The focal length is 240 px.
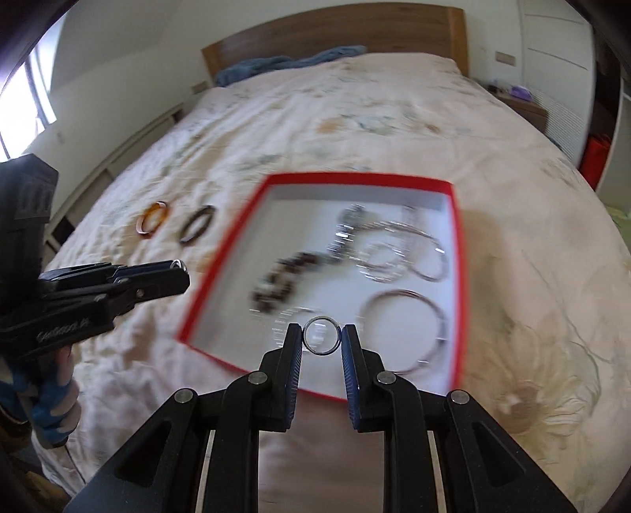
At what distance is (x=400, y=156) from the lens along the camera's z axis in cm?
30.0

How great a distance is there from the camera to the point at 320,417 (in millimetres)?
146

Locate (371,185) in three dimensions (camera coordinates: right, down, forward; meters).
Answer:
(0.052, -0.086, 0.237)

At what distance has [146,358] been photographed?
0.664 ft

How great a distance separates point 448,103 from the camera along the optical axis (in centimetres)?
46.9

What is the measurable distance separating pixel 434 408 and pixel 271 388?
5.5cm

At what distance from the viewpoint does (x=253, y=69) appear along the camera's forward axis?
100.4 cm

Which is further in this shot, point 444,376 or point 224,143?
point 224,143

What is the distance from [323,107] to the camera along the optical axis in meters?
0.529

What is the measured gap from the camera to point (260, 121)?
546 mm

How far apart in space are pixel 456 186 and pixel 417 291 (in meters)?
0.147

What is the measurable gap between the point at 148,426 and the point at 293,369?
5.7cm

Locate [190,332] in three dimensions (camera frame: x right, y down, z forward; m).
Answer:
(-0.110, 0.053, 0.178)

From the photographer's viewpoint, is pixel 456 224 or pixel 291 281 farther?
pixel 291 281

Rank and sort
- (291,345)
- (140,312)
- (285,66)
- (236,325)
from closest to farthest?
1. (291,345)
2. (236,325)
3. (140,312)
4. (285,66)

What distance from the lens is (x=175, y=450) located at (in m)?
0.043

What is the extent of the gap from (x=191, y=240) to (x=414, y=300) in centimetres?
28.3

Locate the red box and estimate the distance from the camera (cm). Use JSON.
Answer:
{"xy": [458, 276], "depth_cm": 15.8}
